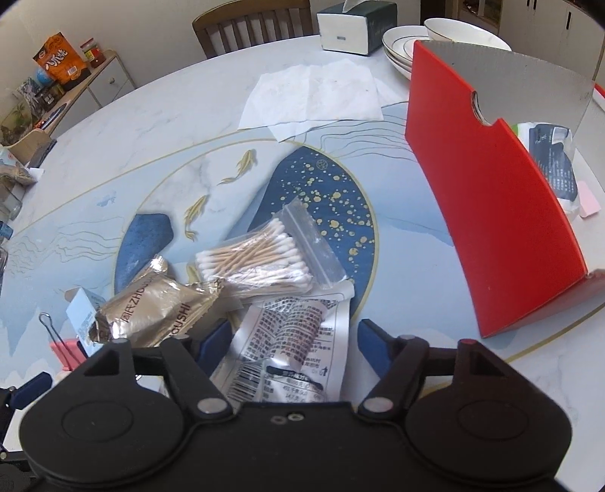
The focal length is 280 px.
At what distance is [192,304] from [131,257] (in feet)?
0.41

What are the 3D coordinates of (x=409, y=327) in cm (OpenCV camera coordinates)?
(7.5, 4.6, 17.4)

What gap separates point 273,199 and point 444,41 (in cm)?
20.8

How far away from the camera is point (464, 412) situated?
0.05 metres

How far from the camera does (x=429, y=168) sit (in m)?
0.21

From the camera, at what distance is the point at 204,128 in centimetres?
31.5

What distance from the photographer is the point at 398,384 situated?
0.07 metres

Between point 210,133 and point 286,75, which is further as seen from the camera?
point 286,75

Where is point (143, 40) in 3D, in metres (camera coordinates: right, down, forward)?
(-0.623, -0.885, 0.750)

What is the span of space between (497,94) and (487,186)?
0.16 meters

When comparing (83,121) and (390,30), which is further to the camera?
(83,121)

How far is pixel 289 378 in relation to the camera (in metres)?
0.12

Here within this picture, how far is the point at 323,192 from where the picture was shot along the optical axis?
0.773 feet

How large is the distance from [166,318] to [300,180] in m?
0.16

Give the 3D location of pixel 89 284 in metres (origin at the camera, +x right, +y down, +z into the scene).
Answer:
(-0.220, 0.027, 0.239)

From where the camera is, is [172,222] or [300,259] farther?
[172,222]

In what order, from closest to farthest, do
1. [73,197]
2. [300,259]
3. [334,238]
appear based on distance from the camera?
[300,259] → [334,238] → [73,197]

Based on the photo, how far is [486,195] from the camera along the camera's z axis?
136 millimetres

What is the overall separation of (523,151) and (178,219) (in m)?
0.27

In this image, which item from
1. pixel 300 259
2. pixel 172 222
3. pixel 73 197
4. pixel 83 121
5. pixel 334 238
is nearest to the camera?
pixel 300 259

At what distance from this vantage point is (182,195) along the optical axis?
265 mm

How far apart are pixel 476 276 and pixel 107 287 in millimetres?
318

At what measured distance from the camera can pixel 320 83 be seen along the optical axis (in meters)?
0.31
